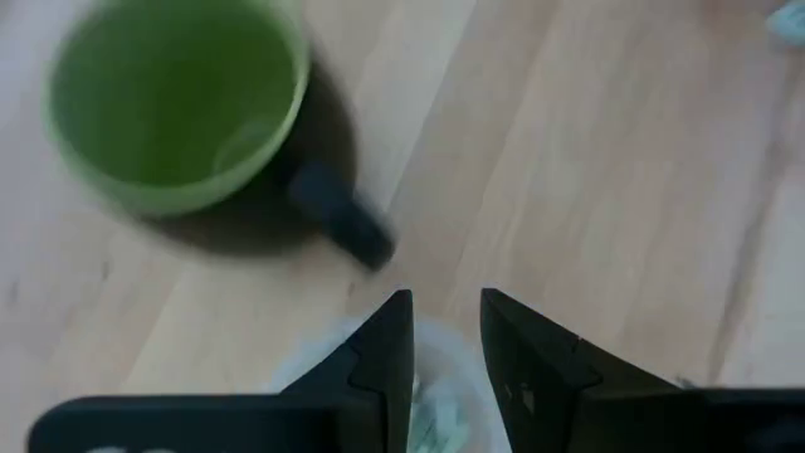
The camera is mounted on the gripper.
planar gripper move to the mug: 10.3 centimetres to the left / 5.6 centimetres up
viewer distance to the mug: 16.4 centimetres
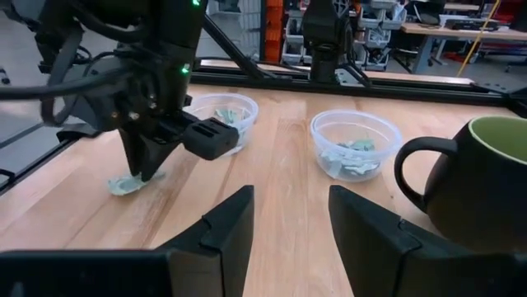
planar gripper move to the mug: 15.0 centimetres to the right / 5.2 centimetres down
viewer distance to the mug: 20.3 centimetres
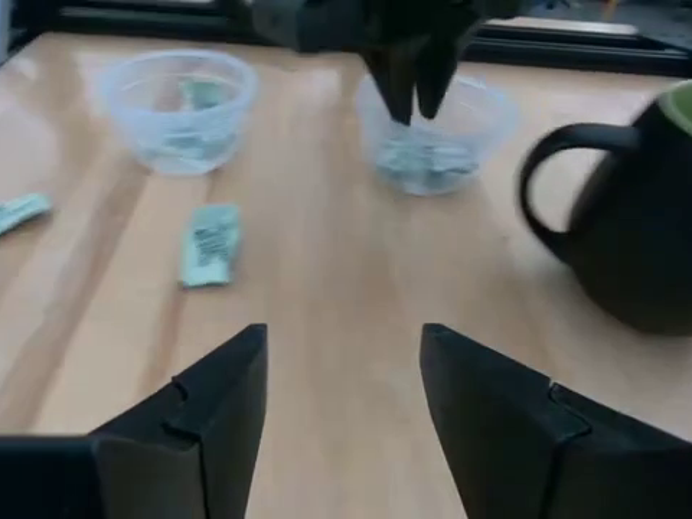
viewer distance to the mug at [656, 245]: 20.3 centimetres
